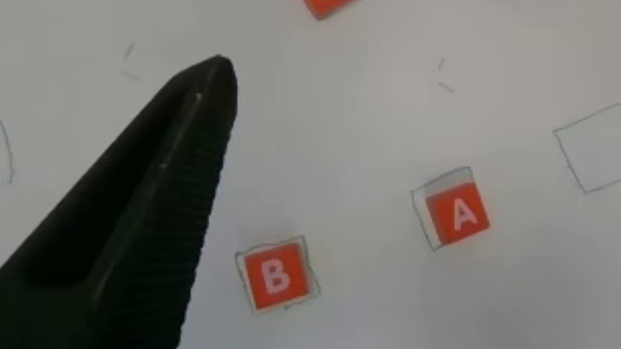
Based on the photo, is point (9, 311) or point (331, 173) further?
point (331, 173)

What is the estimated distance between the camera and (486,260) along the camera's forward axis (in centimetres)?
40.7

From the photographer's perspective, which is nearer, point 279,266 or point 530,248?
point 279,266

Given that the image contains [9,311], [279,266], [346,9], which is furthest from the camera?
[346,9]

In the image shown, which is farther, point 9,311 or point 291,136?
point 291,136

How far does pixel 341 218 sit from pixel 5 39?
210mm

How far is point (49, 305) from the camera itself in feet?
0.266

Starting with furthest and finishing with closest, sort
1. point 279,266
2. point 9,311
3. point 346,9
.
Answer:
point 346,9 > point 279,266 > point 9,311

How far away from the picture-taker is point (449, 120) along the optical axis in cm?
40.9

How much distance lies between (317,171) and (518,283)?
0.146m

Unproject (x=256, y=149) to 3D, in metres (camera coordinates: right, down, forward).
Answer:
(-0.029, -0.015, 0.395)

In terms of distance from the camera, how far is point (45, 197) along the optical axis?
0.382 m

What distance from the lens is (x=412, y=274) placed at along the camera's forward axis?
40.2 centimetres

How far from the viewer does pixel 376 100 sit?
0.404 meters

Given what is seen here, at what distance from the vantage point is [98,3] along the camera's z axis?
38.9 centimetres

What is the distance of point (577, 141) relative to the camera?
0.418m

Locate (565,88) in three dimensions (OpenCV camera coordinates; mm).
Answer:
(172, -57, 419)

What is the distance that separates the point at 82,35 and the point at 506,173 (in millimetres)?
265

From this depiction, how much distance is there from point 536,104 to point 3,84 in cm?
31.5

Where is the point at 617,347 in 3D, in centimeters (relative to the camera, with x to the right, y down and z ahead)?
(20.2, 11.6, 41.5)

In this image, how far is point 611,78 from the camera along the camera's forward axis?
0.423 metres

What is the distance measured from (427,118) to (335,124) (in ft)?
0.191

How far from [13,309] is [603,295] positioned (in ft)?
1.342
